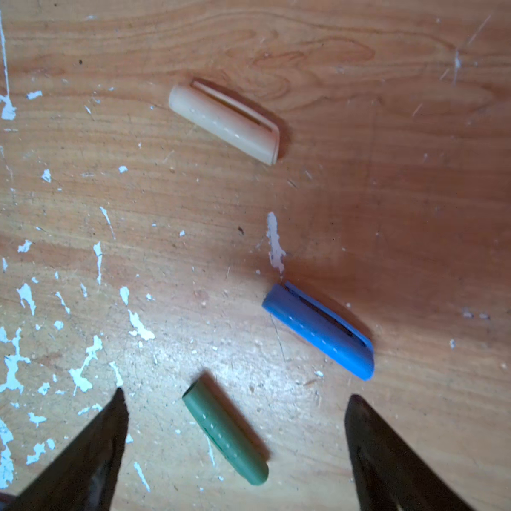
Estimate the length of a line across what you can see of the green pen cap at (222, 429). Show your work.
Real size ≈ 5.8 cm
Opposite edges: (189, 388), (263, 482)
Size in the image = √((263 − 189)² + (482 − 388)²) = 120 px
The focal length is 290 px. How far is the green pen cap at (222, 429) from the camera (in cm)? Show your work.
Distance from the camera = focal length × real size ÷ size in the image = 290 × 5.8 ÷ 120 = 14.0 cm
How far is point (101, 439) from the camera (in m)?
0.077
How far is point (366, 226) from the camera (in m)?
0.134
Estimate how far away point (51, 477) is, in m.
0.063
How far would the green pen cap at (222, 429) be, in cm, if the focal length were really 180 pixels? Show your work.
Distance from the camera = focal length × real size ÷ size in the image = 180 × 5.8 ÷ 120 = 8.7 cm
